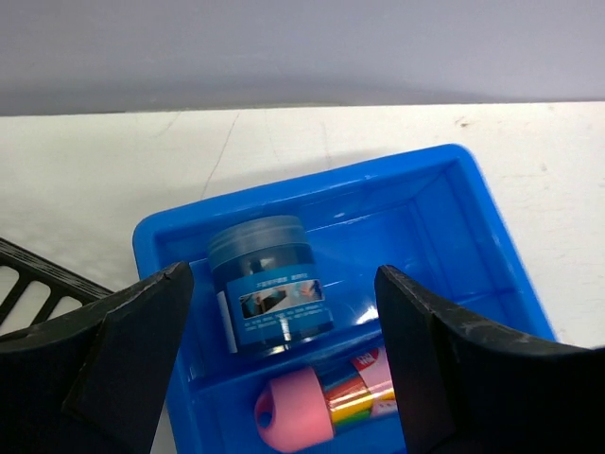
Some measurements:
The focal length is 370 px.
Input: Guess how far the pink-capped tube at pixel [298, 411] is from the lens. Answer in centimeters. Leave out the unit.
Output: 20.3
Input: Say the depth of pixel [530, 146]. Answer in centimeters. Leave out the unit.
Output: 32.7
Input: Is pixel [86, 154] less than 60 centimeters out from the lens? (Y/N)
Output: Y
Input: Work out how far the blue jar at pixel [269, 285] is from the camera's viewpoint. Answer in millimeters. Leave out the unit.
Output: 199
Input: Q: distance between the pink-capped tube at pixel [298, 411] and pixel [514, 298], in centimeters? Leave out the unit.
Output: 13.4
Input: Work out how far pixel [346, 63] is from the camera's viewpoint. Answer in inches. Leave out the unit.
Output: 10.8
